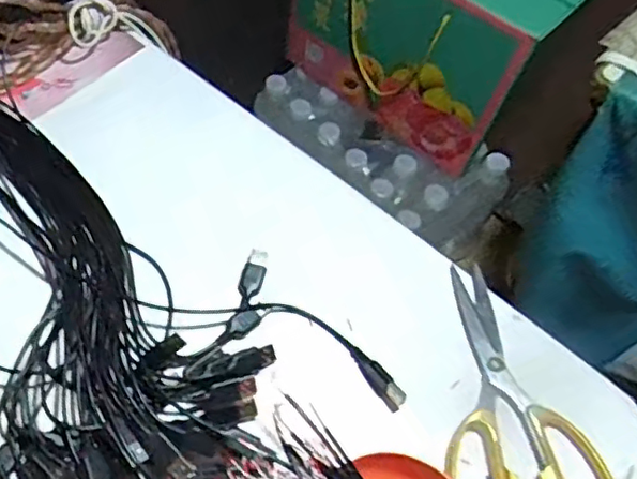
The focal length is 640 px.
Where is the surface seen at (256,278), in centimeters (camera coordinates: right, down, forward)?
(-4.6, 2.8, 45.7)

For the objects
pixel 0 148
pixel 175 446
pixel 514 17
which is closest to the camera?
pixel 175 446

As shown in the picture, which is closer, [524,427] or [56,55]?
[524,427]

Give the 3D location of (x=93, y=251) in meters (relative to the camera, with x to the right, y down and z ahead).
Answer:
(-0.162, 0.008, 0.437)

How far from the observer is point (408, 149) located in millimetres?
910

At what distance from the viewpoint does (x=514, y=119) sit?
105.9 cm

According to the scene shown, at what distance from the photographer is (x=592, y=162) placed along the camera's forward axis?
657 millimetres

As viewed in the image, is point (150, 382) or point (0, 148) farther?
point (0, 148)

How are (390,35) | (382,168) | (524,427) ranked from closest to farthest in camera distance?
(524,427) < (390,35) < (382,168)

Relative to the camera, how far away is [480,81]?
0.785 m

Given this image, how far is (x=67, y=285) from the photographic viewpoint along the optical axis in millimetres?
422

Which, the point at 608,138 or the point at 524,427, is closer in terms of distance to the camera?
the point at 524,427

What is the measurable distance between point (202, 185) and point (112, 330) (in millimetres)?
165

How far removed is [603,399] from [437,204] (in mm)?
473

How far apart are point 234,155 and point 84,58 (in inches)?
7.13

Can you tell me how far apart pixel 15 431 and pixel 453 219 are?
2.575 feet

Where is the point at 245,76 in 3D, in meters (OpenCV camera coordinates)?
(-0.113, -0.245, 0.961)

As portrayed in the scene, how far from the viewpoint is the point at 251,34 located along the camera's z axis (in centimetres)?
92.6

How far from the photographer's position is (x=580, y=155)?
669 millimetres

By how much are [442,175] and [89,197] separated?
21.69 inches

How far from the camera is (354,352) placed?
0.437m

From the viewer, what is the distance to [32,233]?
44.6 centimetres

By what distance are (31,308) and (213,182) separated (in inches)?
7.03
